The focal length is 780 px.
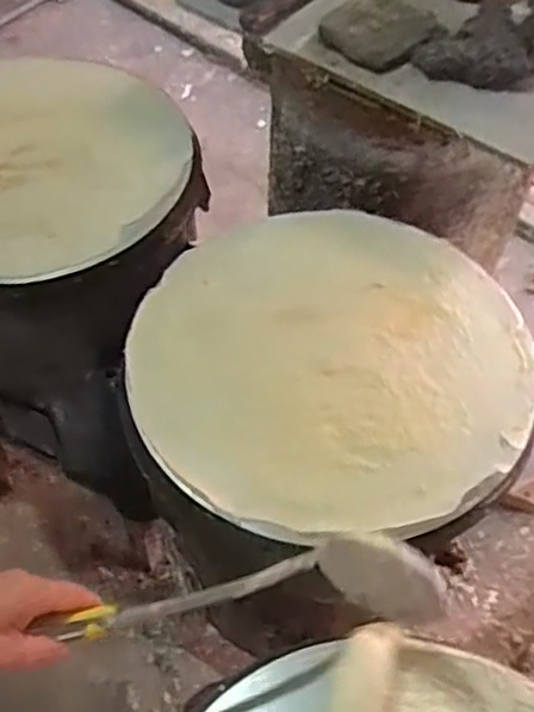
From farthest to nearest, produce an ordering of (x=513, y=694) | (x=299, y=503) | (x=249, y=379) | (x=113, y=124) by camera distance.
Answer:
1. (x=113, y=124)
2. (x=249, y=379)
3. (x=299, y=503)
4. (x=513, y=694)

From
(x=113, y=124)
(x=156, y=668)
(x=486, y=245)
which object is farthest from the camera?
(x=156, y=668)

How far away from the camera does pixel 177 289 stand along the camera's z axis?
83.7 centimetres

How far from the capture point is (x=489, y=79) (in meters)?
0.88

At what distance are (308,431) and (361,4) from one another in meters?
0.54

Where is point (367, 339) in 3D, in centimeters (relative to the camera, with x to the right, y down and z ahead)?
(9.8, -1.5, 80.2)

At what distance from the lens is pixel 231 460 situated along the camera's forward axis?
0.72m

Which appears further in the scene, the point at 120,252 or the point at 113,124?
the point at 113,124

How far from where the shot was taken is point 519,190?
1.07 meters

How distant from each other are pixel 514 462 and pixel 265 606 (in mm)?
502

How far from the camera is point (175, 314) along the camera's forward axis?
2.707 feet

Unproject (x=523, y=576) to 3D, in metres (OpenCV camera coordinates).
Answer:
(0.480, 0.419, 1.516)

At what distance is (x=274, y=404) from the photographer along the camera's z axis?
759mm

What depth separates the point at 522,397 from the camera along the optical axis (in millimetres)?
761

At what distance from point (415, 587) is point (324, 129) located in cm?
61.7

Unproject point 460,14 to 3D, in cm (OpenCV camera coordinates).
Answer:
(21.5, -38.4, 94.5)

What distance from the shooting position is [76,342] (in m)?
0.94

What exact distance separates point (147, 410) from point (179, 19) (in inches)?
82.22

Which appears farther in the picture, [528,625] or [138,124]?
[528,625]

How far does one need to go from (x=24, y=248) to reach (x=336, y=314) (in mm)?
368

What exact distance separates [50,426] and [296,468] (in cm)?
56.5

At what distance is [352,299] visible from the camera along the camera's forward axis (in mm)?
832

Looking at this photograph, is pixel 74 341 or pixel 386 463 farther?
pixel 74 341
